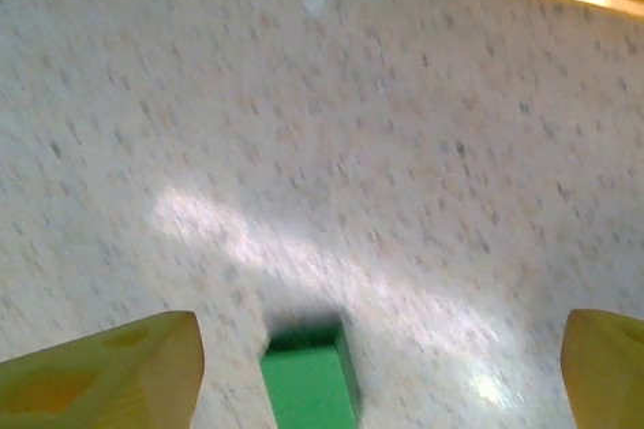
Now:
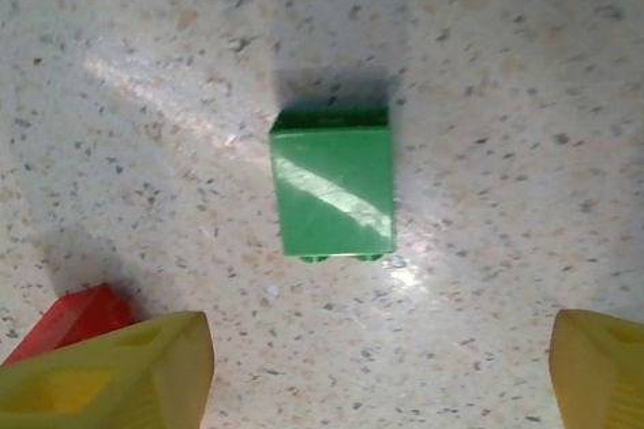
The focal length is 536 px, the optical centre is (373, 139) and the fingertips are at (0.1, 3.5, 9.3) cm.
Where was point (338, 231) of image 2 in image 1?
[317, 415]
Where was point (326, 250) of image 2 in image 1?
out of view
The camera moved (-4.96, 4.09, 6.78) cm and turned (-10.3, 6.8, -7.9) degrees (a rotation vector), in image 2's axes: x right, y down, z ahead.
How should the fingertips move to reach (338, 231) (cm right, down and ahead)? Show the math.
Match in image 1: (317, 415)
Lens distortion: small
With the camera's turn undone = (317, 415) rotated by (10.3, -6.8, 7.9) degrees = (228, 293)
Parallax in x = 228 - 338 = -110 px
Pixels from centre = 228 - 373 = -145 px
Depth = (focal length × move right - pixels from centre × move ahead) / parallax = (536 × (-4.96) - (-145) × 6.78) / (-110) = (-2658.56 - (-983.1)) / (-110) = -1675.46 / (-110) = 15.2 cm
Right of the camera = (x - centre x) × depth / focal length = (338 - 373) × 15.2 / 536 = -1.0 cm
Down from the camera = (y - centre y) × depth / focal length = (231 - 139) × 15.2 / 536 = 2.6 cm
From the fingertips = (right, down, depth) - fingertips = (-1.0, 2.6, 15.2) - (0.1, 3.5, 9.3) = (-1.1, -0.9, 5.9) cm
Between the fingers? no
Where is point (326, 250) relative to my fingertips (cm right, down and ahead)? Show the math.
Match in image 1: out of view, so can't triangulate
Estimated depth ≈ 15.0 cm
Right of the camera = (x - centre x) × depth / focal length = (326 - 373) × 15.0 / 536 = -1.3 cm
Down from the camera = (y - centre y) × depth / focal length = (250 - 139) × 15.0 / 536 = 3.1 cm
From the fingertips = (right, down, depth) - fingertips = (-1.3, 3.1, 15.0) - (0.1, 3.5, 9.3) = (-1.4, -0.4, 5.7) cm
Between the fingers? no
